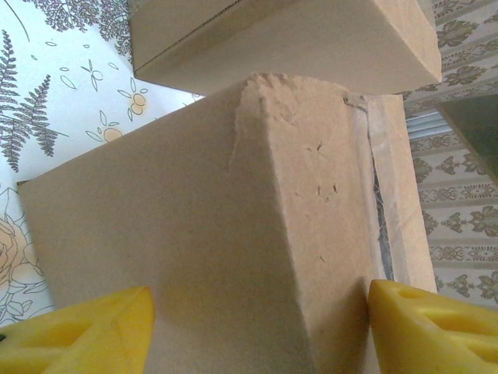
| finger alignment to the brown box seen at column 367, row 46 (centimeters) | 7.5 right; 6.9 up |
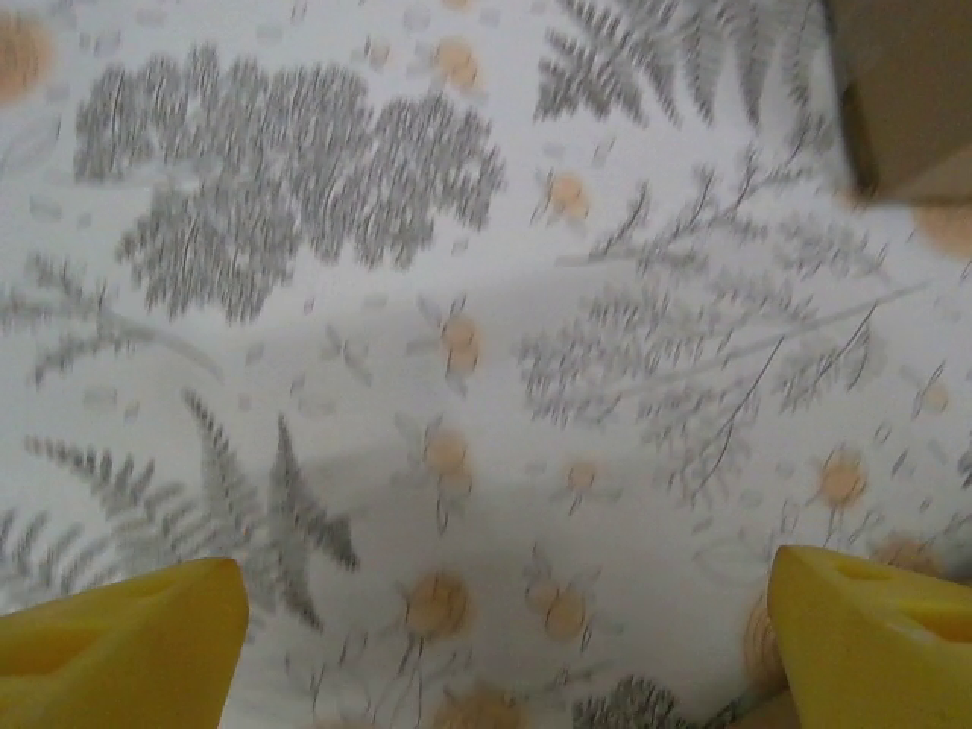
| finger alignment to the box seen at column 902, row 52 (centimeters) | 13.3 right; 8.0 up |
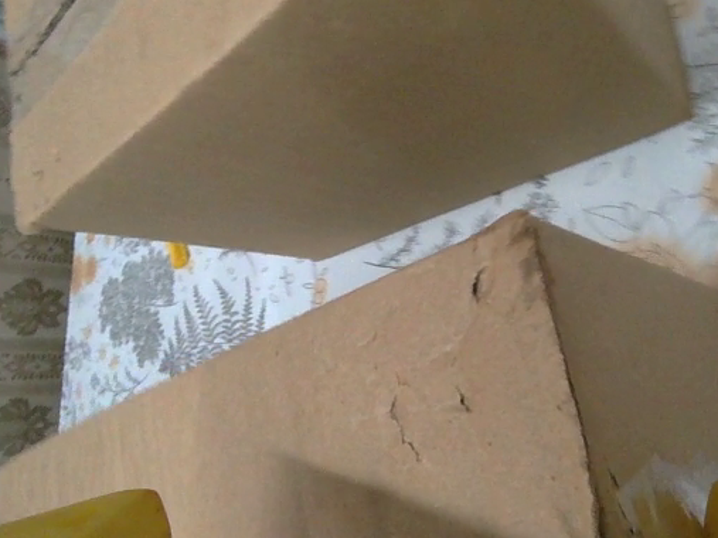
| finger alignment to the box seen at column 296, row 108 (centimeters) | 4.0 left; 5.5 up |
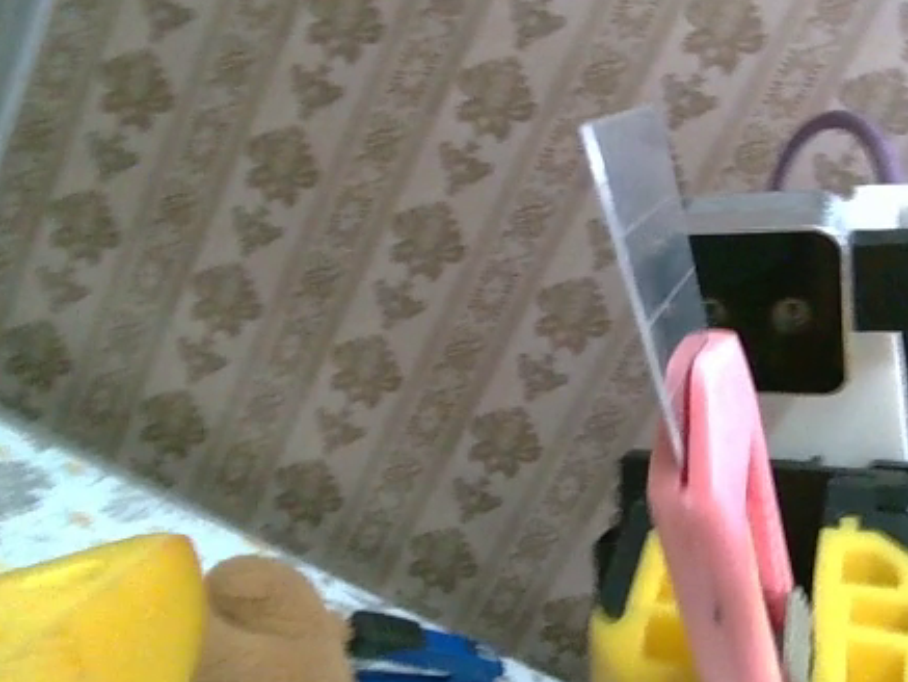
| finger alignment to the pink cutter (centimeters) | 1.4 right; 0.8 up |
